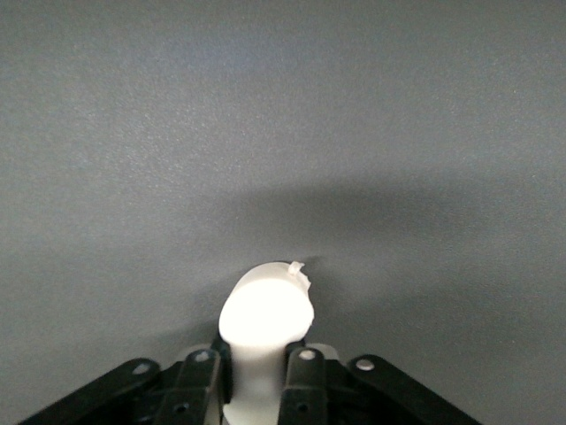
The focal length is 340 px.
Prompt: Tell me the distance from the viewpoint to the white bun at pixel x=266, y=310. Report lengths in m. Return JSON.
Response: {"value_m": 0.125}

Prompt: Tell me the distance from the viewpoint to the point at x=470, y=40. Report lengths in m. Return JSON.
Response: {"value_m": 0.146}

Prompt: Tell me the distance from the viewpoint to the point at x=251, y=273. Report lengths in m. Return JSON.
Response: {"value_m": 0.147}

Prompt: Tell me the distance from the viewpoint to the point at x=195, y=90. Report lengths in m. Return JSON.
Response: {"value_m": 0.147}

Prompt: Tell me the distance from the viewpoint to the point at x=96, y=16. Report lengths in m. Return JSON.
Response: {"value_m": 0.143}

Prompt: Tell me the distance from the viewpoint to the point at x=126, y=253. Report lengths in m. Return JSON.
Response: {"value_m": 0.155}

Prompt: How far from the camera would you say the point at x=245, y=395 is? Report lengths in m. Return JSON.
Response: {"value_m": 0.127}

